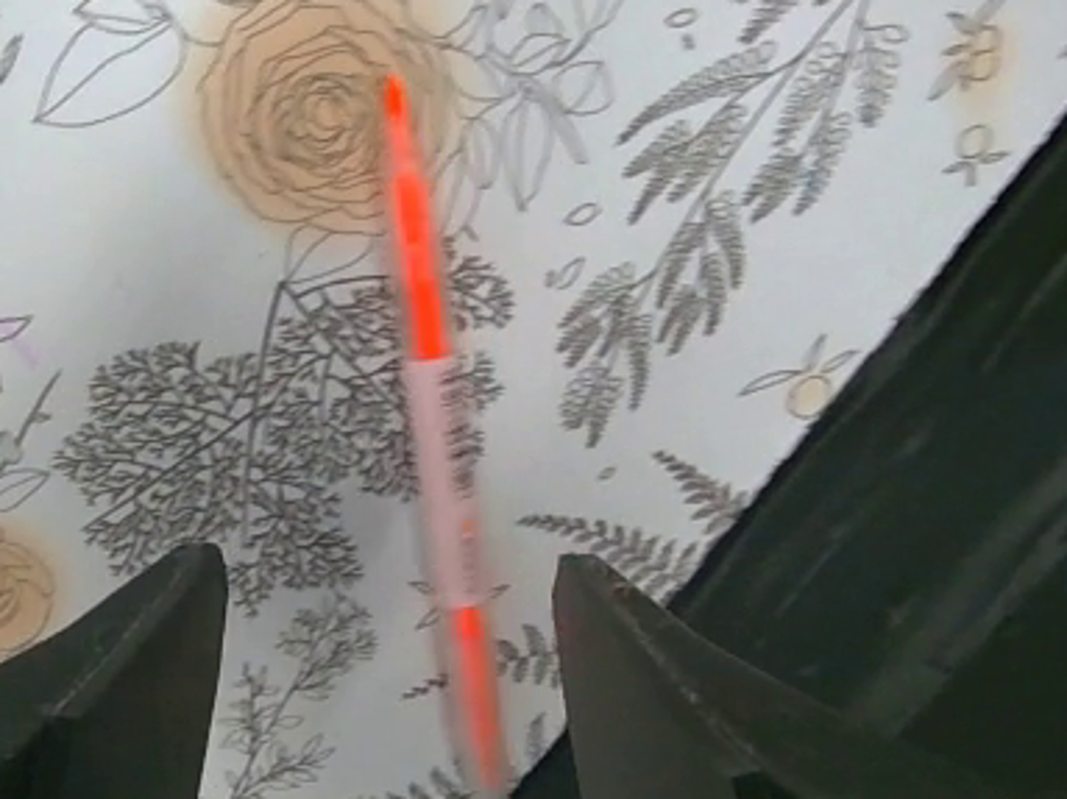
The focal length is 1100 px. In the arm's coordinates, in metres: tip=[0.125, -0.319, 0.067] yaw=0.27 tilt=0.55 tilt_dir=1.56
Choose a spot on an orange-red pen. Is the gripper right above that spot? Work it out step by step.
Orange-red pen: pixel (433, 374)
Spot straight below the gripper: (344, 445)
Error right in the image ≈ 0.015 m
Error up in the image ≈ 0.012 m
Image right, in the arm's axes = (cos(yaw), sin(yaw)) = (cos(0.27), sin(0.27)) = (0.964, 0.267)
Image up, in the arm's axes = (-sin(yaw), cos(yaw)) = (-0.267, 0.964)
Move = error right * image right + error up * image up = 0.015 * (0.964, 0.267) + 0.012 * (-0.267, 0.964) = (0.011, 0.016) m
New position = tip + move = (0.125, -0.319) + (0.011, 0.016) = (0.136, -0.303) m
Length of the move = sqrt(0.011^2 + 0.016^2) = 0.019 m
Lined up (within 0.02 m)? 0.019 < 0.02, so yes
